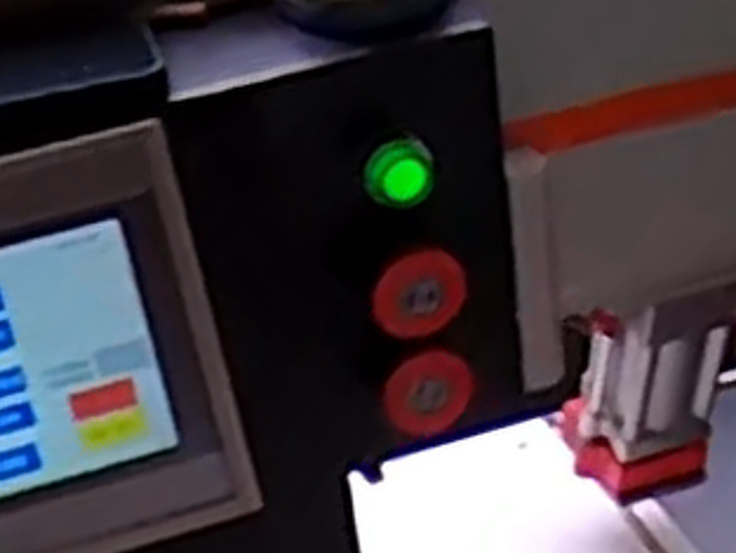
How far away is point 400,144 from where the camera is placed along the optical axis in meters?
0.635

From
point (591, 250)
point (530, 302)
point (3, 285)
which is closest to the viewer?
point (3, 285)

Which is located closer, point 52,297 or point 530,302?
point 52,297

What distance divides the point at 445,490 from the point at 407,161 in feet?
1.789

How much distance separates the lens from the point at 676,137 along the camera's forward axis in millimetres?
873

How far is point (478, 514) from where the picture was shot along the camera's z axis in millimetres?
1096

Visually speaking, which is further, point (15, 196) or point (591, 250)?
point (591, 250)

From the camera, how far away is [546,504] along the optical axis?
1.120 meters

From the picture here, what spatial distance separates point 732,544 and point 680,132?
1.671ft

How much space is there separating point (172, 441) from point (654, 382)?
1.487 ft

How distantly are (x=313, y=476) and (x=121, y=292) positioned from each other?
0.106m

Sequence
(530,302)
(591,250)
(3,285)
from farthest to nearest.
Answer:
(591,250) > (530,302) > (3,285)

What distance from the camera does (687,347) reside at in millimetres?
950

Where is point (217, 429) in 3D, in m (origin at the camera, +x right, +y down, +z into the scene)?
(-0.056, 0.057, 0.601)

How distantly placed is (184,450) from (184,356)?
0.035 metres

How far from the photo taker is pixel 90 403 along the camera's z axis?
596mm

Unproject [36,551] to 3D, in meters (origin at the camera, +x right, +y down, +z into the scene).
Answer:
(-0.122, 0.101, 0.593)

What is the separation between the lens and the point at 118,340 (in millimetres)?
596

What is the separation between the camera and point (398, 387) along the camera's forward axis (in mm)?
674

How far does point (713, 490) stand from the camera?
1.253 m

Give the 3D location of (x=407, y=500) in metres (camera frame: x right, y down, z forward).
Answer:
(0.027, 0.154, 1.128)

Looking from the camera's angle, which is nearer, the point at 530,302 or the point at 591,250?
the point at 530,302
